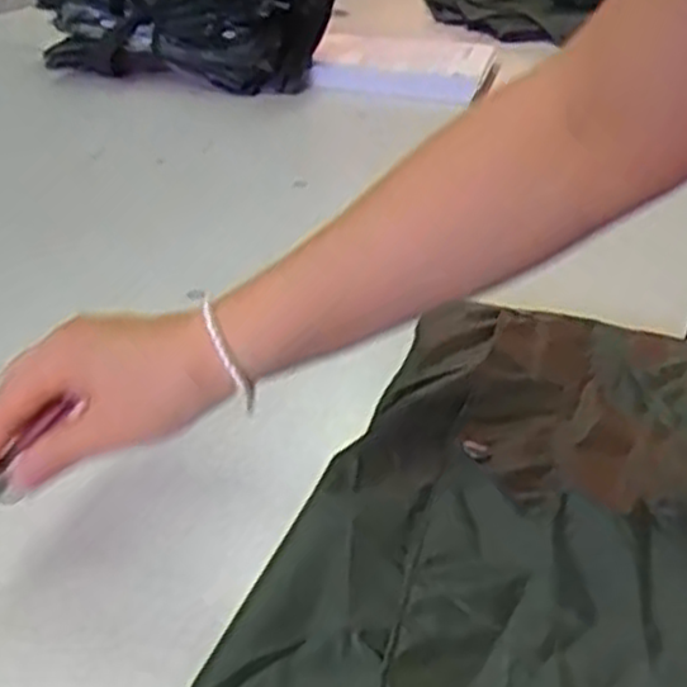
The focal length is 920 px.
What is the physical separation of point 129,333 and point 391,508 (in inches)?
5.62

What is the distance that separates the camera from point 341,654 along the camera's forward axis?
32.7cm

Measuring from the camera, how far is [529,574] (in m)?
0.362

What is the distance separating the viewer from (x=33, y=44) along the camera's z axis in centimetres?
168.1

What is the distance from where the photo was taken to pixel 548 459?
1.377ft

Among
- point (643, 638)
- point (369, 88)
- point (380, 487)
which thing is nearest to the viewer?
point (643, 638)

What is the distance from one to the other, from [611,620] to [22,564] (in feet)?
0.925

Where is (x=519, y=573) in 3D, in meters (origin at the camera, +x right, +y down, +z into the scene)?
(0.069, 0.090, 0.363)

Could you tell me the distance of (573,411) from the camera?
1.567ft

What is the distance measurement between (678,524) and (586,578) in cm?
5.0

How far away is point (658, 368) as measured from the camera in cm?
53.4

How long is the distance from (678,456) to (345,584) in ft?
0.600

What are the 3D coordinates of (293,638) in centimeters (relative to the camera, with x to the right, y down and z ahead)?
(-1.8, 10.5, 33.0)

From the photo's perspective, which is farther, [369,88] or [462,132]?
[369,88]

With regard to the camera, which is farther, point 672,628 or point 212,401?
point 212,401

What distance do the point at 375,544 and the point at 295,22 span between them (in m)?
0.984

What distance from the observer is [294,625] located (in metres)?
0.334

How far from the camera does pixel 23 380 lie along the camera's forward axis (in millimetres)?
424

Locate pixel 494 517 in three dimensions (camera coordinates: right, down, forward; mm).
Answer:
(63, 72, 381)

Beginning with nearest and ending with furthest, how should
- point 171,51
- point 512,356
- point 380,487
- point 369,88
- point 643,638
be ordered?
point 643,638
point 380,487
point 512,356
point 171,51
point 369,88

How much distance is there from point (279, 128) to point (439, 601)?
90.9 cm

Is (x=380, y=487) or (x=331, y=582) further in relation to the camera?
(x=380, y=487)

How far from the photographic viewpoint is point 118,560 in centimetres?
46.9
